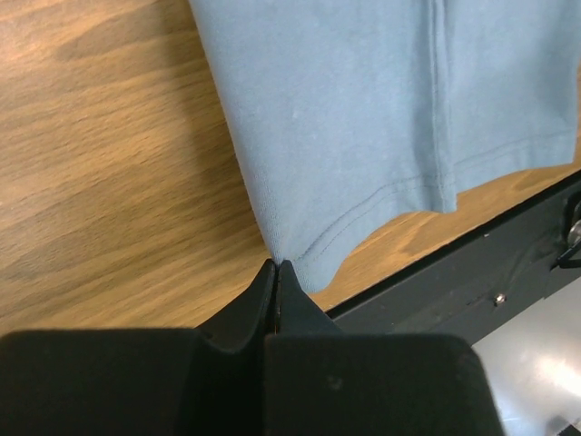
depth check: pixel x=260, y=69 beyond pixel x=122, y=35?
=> yes
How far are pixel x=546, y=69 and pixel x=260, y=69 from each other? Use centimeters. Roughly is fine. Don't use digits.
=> nineteen centimetres
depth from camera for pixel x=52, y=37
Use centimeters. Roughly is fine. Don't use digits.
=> twelve centimetres
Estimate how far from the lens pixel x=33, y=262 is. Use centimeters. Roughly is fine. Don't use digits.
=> fifteen centimetres
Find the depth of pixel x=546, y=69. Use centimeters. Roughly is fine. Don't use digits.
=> twenty-two centimetres
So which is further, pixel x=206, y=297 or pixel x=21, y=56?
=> pixel x=206, y=297
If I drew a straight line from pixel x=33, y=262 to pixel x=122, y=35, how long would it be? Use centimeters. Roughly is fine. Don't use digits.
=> ten centimetres
